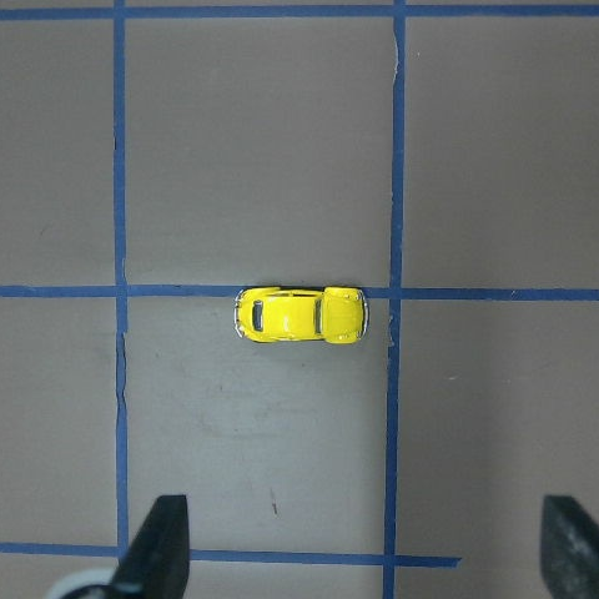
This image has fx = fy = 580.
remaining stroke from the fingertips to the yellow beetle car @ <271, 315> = 31.2 cm
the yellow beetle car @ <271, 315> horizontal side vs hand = left
